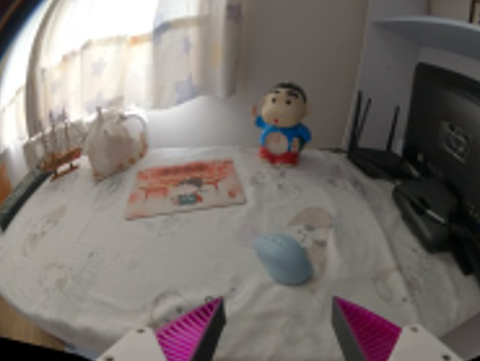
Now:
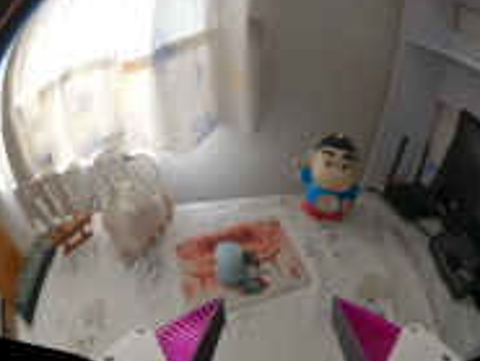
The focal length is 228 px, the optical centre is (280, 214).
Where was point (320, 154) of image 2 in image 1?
[269, 95]
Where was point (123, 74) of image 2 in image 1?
[129, 45]
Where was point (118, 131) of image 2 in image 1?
[119, 96]
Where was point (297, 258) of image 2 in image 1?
[238, 185]
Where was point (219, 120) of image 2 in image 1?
[202, 90]
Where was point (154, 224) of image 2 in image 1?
[126, 154]
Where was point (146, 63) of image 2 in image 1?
[148, 39]
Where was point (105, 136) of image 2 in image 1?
[108, 99]
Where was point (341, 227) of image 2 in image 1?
[293, 170]
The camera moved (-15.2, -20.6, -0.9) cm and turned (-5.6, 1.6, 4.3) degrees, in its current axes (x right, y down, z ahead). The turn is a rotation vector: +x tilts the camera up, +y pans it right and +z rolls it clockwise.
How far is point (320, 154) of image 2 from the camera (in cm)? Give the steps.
Match in image 1: (269, 95)
Lens distortion: too large to triangulate
Depth ≈ 48.2 cm
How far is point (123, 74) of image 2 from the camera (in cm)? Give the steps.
Match in image 1: (129, 45)
Lens distortion: too large to triangulate
Depth ≈ 39.9 cm
